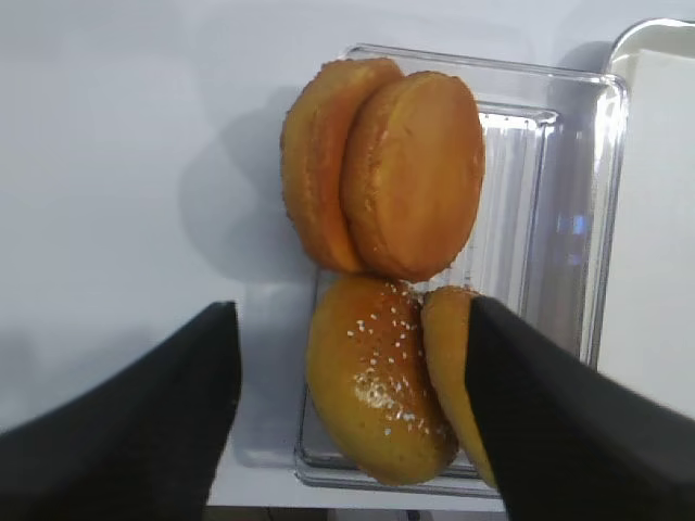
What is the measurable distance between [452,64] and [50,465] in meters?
0.282

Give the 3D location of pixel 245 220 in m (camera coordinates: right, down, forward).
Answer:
(-0.056, -0.008, 0.292)

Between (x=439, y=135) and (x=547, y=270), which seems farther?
(x=547, y=270)

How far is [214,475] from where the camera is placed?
10.4cm

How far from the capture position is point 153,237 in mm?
289

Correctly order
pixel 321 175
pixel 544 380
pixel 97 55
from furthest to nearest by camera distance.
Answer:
1. pixel 97 55
2. pixel 321 175
3. pixel 544 380

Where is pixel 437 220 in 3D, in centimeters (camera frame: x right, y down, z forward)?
(4.1, -0.7, 24.6)

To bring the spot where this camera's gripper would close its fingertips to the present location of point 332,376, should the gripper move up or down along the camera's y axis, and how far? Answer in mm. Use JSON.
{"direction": "down", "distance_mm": 28}

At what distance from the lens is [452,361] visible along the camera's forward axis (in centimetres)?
21.6

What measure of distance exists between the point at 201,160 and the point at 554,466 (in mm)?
251

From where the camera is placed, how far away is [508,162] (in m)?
0.299

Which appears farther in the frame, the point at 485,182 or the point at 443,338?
the point at 485,182

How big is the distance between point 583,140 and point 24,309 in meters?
0.318

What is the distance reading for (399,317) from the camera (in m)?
0.237

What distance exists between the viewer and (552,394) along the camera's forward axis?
3.07 inches

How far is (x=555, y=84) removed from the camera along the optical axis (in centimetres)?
30.0

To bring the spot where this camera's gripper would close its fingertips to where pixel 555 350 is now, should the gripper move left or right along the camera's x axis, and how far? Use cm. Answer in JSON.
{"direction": "right", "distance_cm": 3.5}

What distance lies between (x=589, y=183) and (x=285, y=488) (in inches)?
9.34

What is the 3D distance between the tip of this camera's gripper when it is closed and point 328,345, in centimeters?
10.0

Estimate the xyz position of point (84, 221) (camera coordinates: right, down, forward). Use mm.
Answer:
(-142, -7, 287)

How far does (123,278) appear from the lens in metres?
0.289

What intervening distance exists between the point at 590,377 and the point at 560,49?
263mm

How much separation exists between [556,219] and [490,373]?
218mm

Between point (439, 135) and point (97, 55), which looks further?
point (97, 55)

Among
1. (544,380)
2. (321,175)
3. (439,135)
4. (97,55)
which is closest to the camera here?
(544,380)

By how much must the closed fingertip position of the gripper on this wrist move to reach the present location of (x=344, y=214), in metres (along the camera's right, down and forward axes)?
(-0.003, -0.037, 0.098)

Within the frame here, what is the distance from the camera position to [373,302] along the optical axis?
9.30 inches
